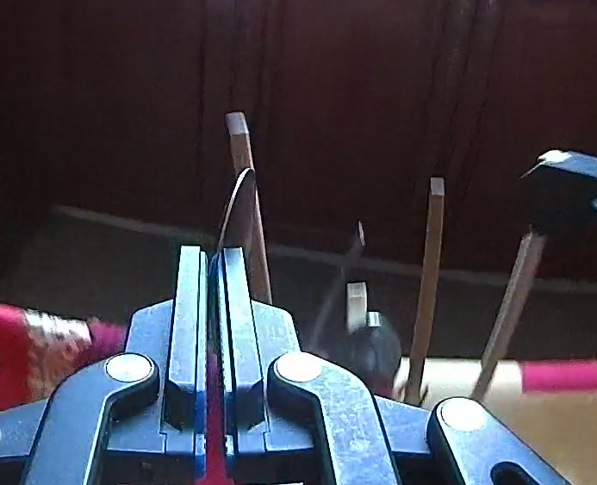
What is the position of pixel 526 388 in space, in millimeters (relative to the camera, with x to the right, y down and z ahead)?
(159, 106, 336)

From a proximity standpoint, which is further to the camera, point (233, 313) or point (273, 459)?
point (233, 313)

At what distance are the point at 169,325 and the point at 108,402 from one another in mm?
27

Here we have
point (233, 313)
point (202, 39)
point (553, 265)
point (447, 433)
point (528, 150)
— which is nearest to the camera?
point (447, 433)

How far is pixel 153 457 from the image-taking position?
7.4 cm

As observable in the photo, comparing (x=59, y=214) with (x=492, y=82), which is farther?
(x=59, y=214)

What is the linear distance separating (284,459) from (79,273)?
1.072 m

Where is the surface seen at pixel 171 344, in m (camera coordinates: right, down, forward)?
(-0.022, 0.019, 0.092)

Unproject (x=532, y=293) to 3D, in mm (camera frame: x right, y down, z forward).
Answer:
(565, 141, 1193)

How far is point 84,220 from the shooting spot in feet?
3.830

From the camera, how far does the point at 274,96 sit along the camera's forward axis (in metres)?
0.921

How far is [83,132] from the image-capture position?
39.15 inches

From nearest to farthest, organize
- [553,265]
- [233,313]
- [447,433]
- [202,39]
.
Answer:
[447,433] → [233,313] → [202,39] → [553,265]

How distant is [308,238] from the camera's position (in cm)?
114.1

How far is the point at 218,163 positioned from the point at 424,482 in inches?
38.63

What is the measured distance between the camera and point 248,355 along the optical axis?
93 mm

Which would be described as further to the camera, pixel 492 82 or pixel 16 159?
pixel 16 159

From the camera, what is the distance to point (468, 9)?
2.591ft

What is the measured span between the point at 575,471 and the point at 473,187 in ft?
2.485

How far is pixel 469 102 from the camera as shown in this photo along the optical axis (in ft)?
2.952

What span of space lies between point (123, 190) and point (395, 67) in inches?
24.41

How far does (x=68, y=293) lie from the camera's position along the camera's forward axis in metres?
1.002

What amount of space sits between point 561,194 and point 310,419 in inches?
2.87
